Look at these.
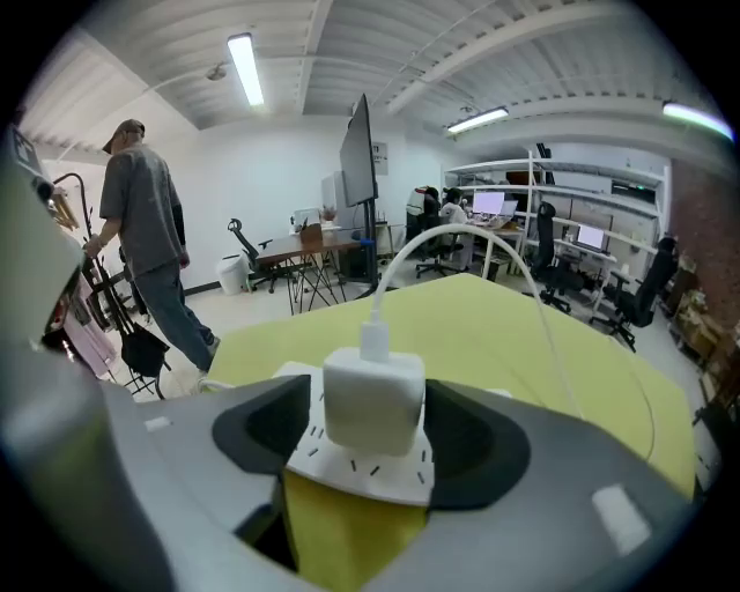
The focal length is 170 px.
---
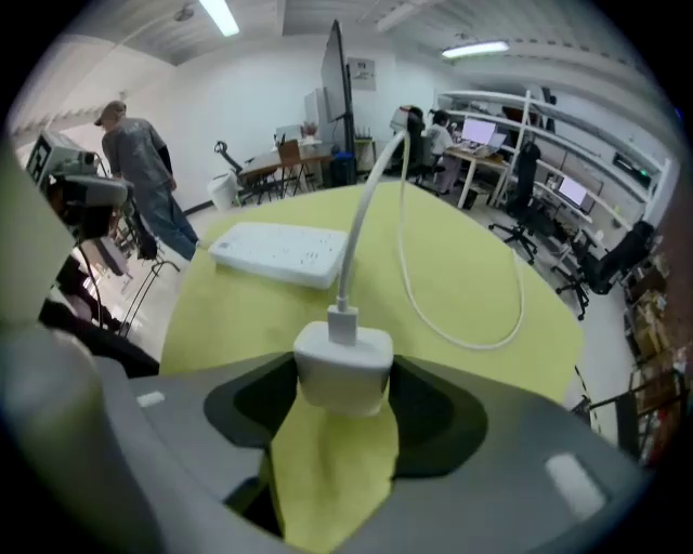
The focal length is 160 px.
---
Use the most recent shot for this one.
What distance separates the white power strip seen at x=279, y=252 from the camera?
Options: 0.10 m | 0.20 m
0.20 m
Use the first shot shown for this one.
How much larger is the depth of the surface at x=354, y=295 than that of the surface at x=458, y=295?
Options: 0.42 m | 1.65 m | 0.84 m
1.65 m
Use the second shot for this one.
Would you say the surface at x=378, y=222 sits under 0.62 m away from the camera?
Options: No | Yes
Yes
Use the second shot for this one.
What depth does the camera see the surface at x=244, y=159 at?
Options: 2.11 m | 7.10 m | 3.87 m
2.11 m
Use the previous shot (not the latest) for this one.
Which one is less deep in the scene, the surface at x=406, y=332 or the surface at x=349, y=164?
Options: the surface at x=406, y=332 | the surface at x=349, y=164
the surface at x=406, y=332
